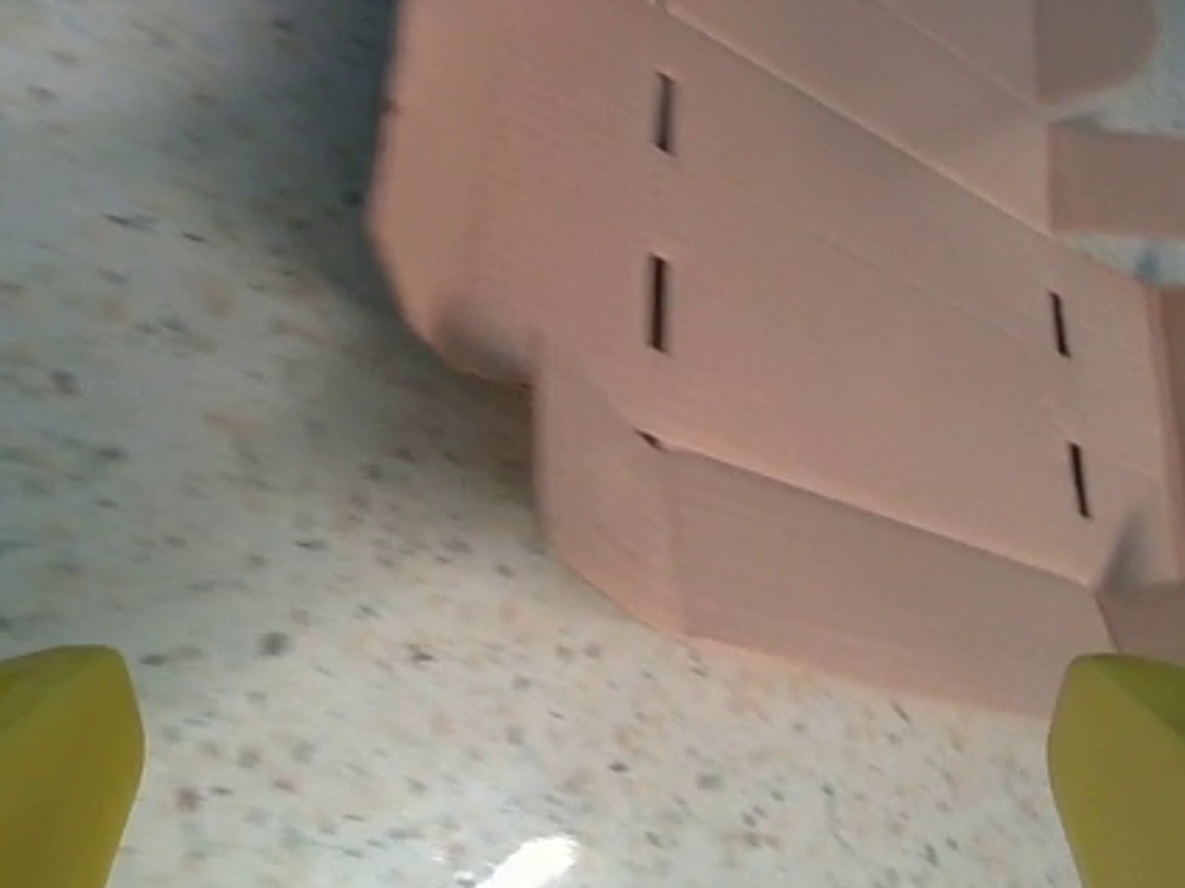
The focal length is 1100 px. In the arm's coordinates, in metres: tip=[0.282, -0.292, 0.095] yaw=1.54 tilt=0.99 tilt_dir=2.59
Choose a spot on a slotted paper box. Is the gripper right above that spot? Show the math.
Slotted paper box: pixel (861, 334)
Where the gripper would land: (248, 693)
Gap right in the picture ≈ 0.136 m
Gap up in the picture ≈ 0.079 m
Picture right, in the arm's axes = (cos(yaw), sin(yaw)) = (cos(1.54), sin(1.54)) = (0.031, 1.000)
Picture up, in the arm's axes = (-sin(yaw), cos(yaw)) = (-1.000, 0.031)
Move = gap right * picture right + gap up * picture up = 0.136 * (0.031, 1.000) + 0.079 * (-1.000, 0.031) = (-0.075, 0.138) m
Target = tip + move = (0.282, -0.292) + (-0.075, 0.138) = (0.207, -0.154) m
Length of the move = sqrt((-0.075)^2 + 0.138^2) = 0.157 m
Lined up (within 0.02 m)? 0.157 >= 0.02, so no
